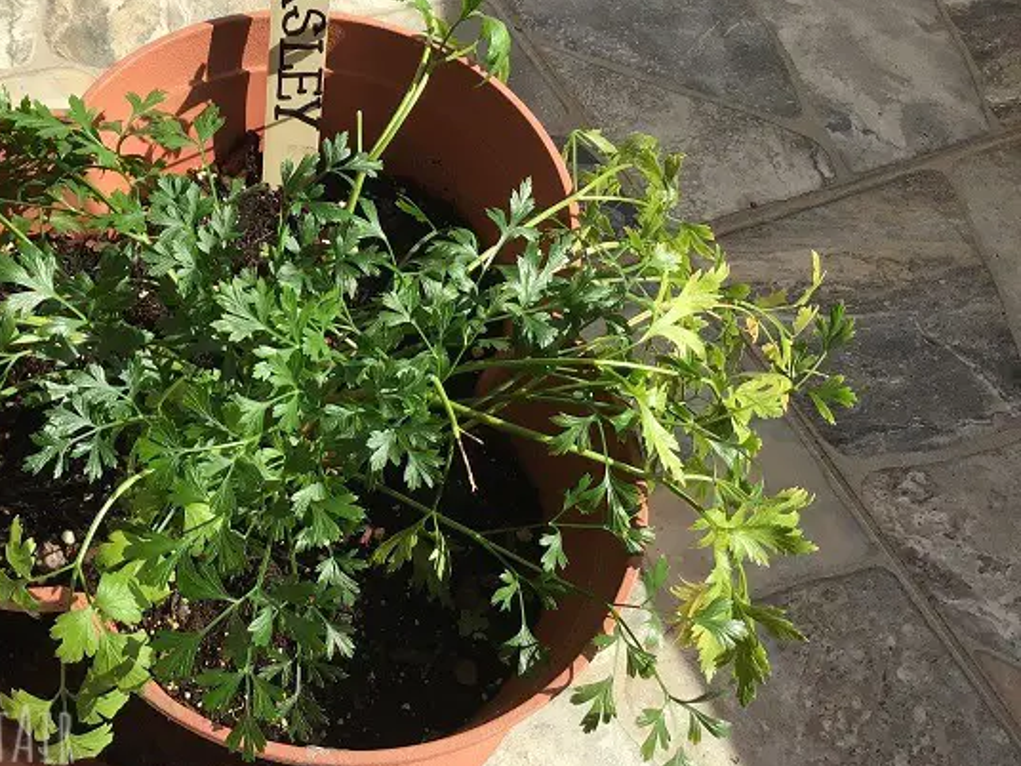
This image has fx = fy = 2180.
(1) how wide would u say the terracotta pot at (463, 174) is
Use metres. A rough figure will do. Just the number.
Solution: 0.28
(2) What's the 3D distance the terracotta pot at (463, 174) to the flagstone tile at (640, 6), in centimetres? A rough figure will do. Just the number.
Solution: 31
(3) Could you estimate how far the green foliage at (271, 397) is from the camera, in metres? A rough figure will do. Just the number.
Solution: 0.70
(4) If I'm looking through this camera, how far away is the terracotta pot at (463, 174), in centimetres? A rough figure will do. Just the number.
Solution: 85
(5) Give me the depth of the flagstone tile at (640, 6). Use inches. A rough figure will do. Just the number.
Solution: 44
